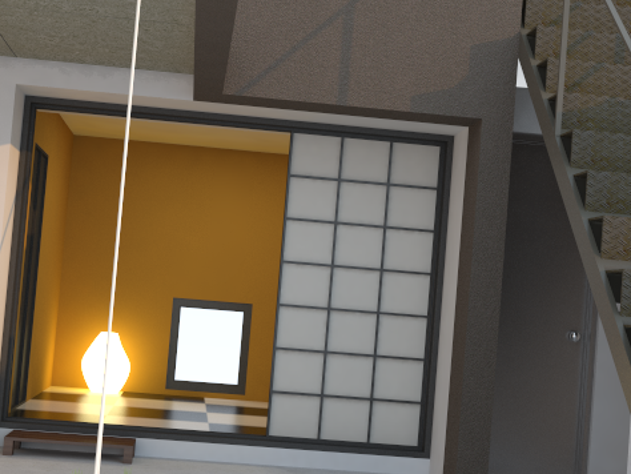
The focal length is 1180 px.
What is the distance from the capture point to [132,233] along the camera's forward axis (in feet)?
31.6

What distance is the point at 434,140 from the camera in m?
7.11

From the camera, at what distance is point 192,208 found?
382 inches

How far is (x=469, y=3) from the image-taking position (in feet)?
21.2

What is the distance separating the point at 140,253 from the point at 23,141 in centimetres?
291

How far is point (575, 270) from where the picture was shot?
6.87 metres

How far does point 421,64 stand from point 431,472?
2367mm

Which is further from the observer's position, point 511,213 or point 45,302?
point 45,302

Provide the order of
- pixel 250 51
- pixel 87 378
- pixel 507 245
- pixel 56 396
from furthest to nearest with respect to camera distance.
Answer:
1. pixel 87 378
2. pixel 56 396
3. pixel 507 245
4. pixel 250 51

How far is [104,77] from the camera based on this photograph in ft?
21.4

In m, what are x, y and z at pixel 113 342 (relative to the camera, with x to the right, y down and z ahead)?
(-1.60, 0.84, 9.28)

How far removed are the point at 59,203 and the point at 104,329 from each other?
3.93 ft

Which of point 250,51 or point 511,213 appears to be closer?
point 250,51

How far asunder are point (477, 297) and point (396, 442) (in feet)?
3.97

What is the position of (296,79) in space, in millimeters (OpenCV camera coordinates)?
(-105, -848, 6330)

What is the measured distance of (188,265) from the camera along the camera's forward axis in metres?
9.67

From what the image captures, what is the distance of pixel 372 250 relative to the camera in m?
7.12

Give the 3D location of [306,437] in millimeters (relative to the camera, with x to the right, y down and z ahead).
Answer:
(-53, 1198, 7015)

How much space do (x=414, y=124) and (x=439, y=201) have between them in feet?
1.92

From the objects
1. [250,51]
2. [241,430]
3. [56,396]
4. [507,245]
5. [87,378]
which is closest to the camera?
[250,51]

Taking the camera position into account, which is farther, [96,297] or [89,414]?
[96,297]

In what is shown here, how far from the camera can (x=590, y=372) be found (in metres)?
6.78

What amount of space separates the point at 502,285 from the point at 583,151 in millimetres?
1510
